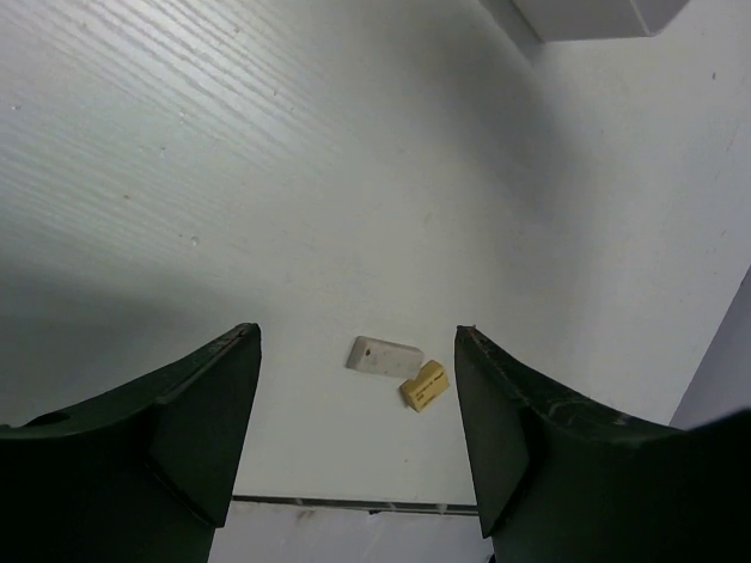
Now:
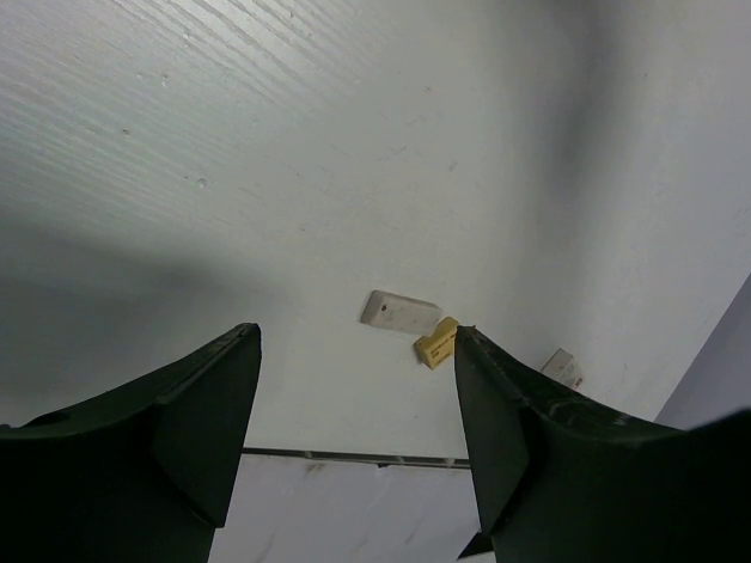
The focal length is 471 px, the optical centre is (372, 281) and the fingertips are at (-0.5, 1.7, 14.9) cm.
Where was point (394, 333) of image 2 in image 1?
[379, 377]
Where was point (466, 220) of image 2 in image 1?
[443, 268]
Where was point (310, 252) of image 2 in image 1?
[295, 302]
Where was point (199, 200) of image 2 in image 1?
[191, 256]
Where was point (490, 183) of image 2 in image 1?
[463, 233]
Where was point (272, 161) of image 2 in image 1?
[259, 220]
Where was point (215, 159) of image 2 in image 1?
[207, 219]
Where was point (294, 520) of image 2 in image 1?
out of view
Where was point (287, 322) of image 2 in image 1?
[275, 368]
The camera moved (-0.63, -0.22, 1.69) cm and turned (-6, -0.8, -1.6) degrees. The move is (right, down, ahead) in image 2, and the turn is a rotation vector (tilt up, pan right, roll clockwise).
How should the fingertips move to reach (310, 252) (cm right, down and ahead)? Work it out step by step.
Same point in image 1: (295, 302)
Lens distortion: small
Corrected for the turn = (295, 302) rotated by (6, 0.8, 1.6) degrees = (302, 251)
Shift in x = 302 − 310 = -8 px, too small to triangulate
Depth ≈ 24.5 cm
Right of the camera = (x − centre x) × depth / focal length = (310 − 372) × 24.5 / 471 = -3.2 cm
Down from the camera = (y − centre y) × depth / focal length = (252 − 281) × 24.5 / 471 = -1.5 cm
Offset = (right, down, depth) − fingertips = (-3.2, -1.5, 24.5) − (-0.5, 1.7, 14.9) = (-2.7, -3.2, 9.6) cm
Is that point where the fingertips would close? no
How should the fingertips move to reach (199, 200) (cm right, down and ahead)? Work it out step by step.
Same point in image 1: (191, 256)
Lens distortion: small
Corrected for the turn = (191, 256) rotated by (6, 0.8, 1.6) degrees = (198, 201)
Shift in x = 198 − 199 = -1 px, too small to triangulate
Depth ≈ 20.2 cm
Right of the camera = (x − centre x) × depth / focal length = (199 − 372) × 20.2 / 471 = -7.4 cm
Down from the camera = (y − centre y) × depth / focal length = (200 − 281) × 20.2 / 471 = -3.5 cm
Offset = (right, down, depth) − fingertips = (-7.4, -3.5, 20.2) − (-0.5, 1.7, 14.9) = (-6.9, -5.2, 5.3) cm
Is that point where the fingertips would close? no
